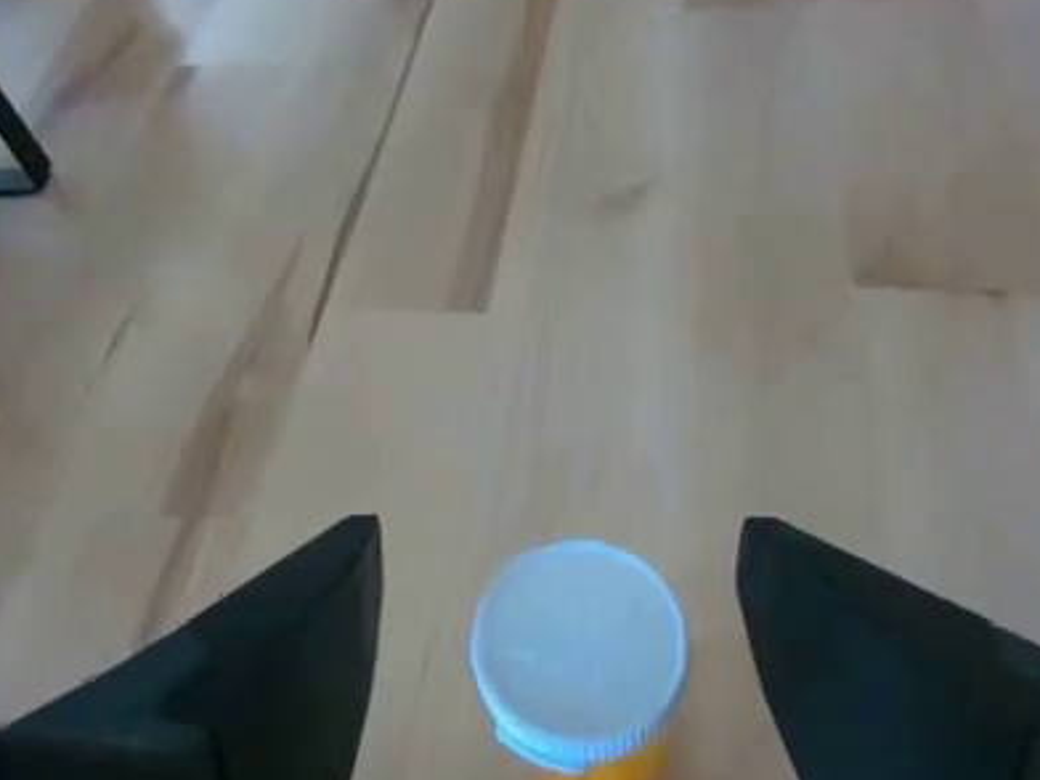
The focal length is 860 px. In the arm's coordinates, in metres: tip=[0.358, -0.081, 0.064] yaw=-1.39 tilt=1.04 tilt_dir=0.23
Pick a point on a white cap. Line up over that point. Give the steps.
White cap: pixel (574, 688)
Where the gripper would land: (565, 562)
Offset right in the image ≈ 0.000 m
Offset up in the image ≈ -0.016 m
Image right, in the arm's axes = (cos(yaw), sin(yaw)) = (cos(-1.39), sin(-1.39)) = (0.180, -0.984)
Image up, in the arm's axes = (-sin(yaw), cos(yaw)) = (0.984, 0.180)
Move = offset right * image right + offset up * image up = 0.000 * (0.180, -0.984) + (-0.016) * (0.984, 0.180) = (-0.016, -0.003) m
New position = tip + move = (0.358, -0.081) + (-0.016, -0.003) = (0.342, -0.084) m
Distance to move = sqrt((-0.016)^2 + (-0.003)^2) = 0.016 m
Lined up to begin with (within 0.02 m)? 0.016 < 0.02, so yes
